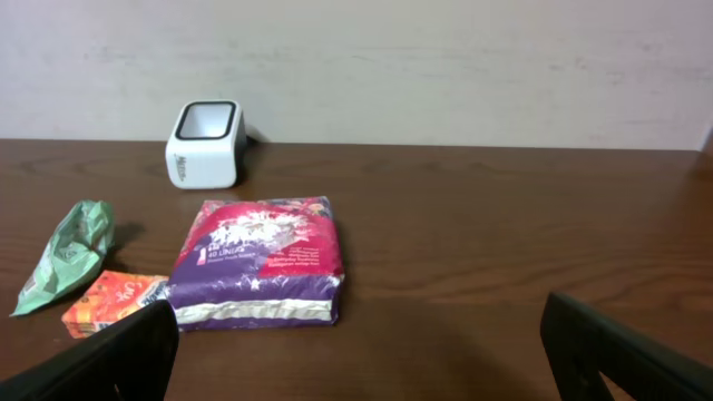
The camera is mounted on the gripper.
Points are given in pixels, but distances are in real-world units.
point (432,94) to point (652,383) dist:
54 cm
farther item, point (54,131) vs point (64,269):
point (54,131)
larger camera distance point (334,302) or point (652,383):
point (334,302)
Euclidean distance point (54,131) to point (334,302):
65 cm
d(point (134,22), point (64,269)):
41 cm
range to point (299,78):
56 cm
